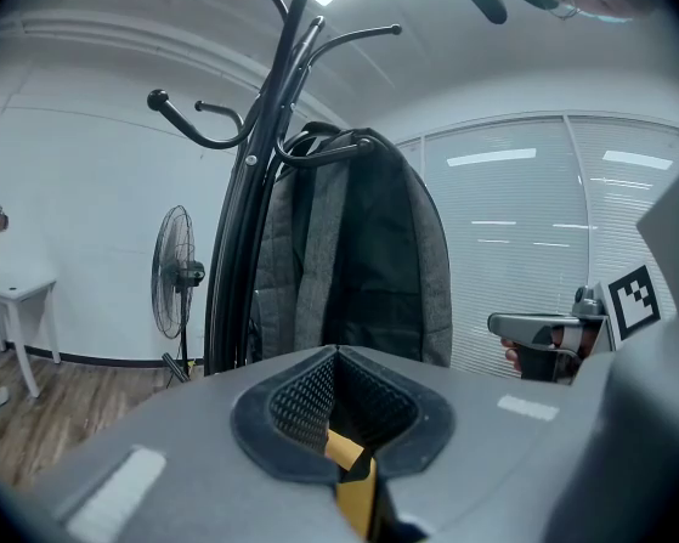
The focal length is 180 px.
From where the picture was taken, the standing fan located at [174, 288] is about 87.9 centimeters away.
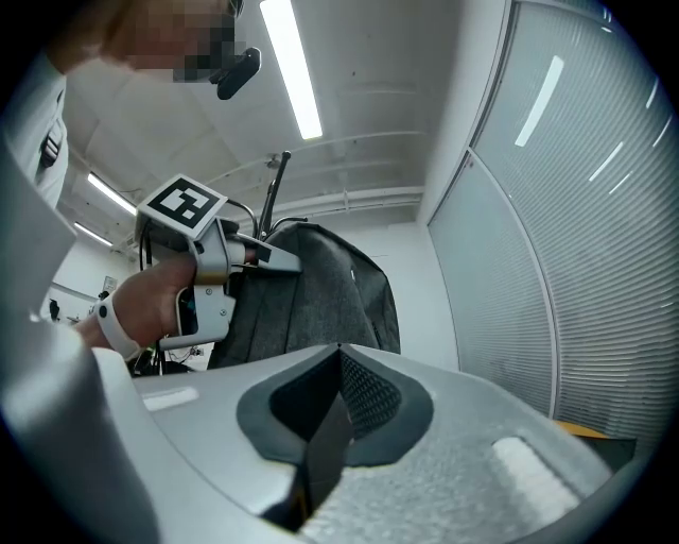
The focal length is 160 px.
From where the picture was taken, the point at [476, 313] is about 105.5 centimeters away.
